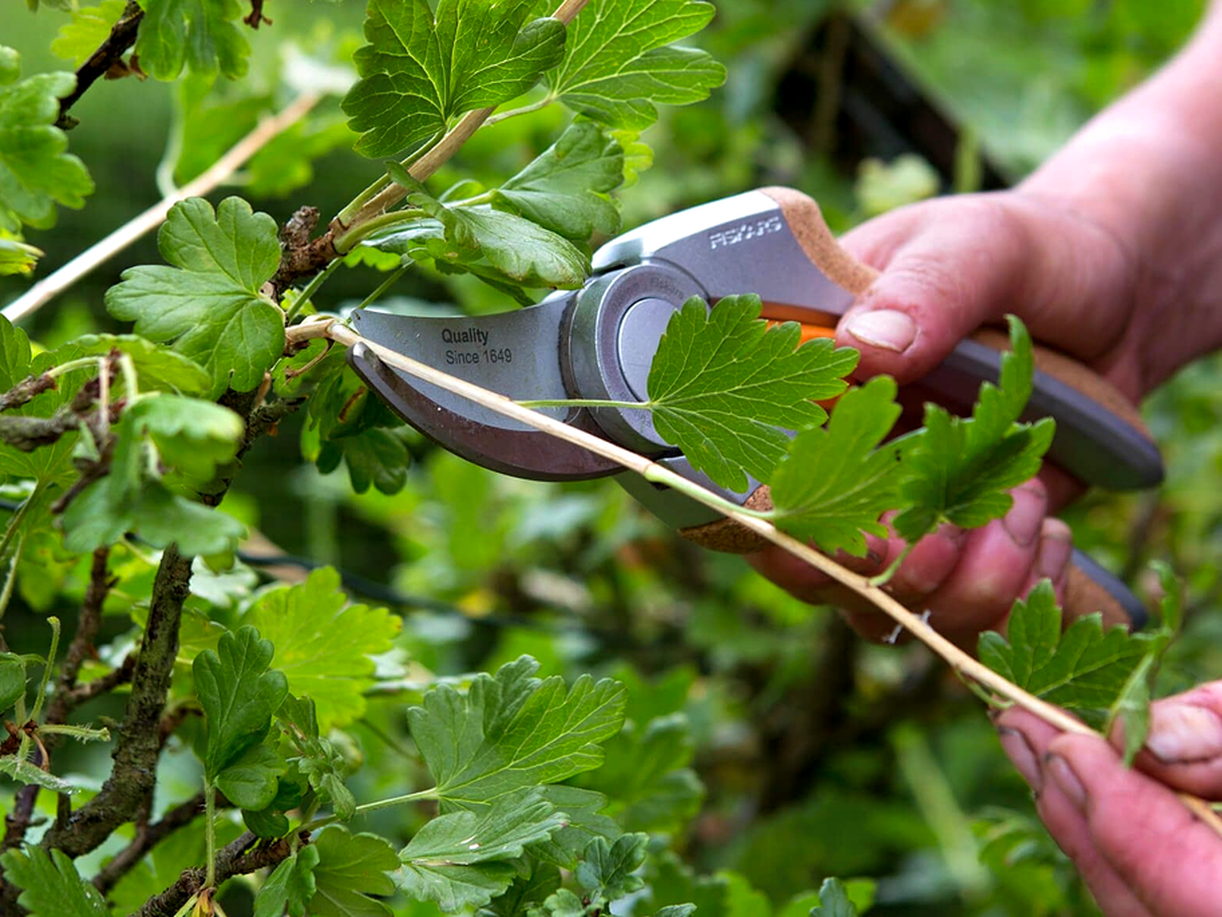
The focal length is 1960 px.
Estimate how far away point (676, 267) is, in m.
0.513
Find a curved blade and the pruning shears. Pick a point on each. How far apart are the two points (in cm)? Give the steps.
Curved blade: at (491, 367), depth ≈ 47.3 cm
Pruning shears: at (628, 342), depth ≈ 48.6 cm
Difference across the image ≈ 3.4 cm
Depth difference = 48.6 − 47.3 = 1.3 cm
Straight-line distance = √(difference across the image² + depth difference²) = √(3.4² + 1.3²) = 3.6 cm
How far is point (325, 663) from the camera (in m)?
0.476
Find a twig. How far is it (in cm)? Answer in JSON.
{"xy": [157, 210], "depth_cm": 55.1}
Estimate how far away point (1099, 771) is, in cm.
43.0
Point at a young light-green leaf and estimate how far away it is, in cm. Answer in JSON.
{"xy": [973, 453], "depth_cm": 40.3}
